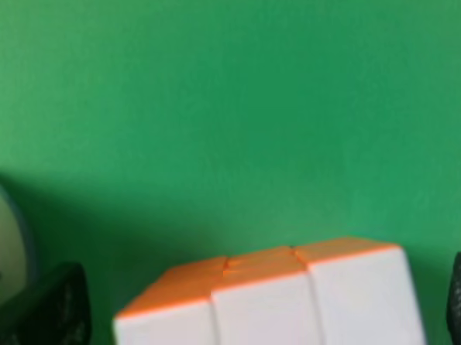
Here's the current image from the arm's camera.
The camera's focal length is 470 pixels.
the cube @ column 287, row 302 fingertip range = 2.6 centimeters.
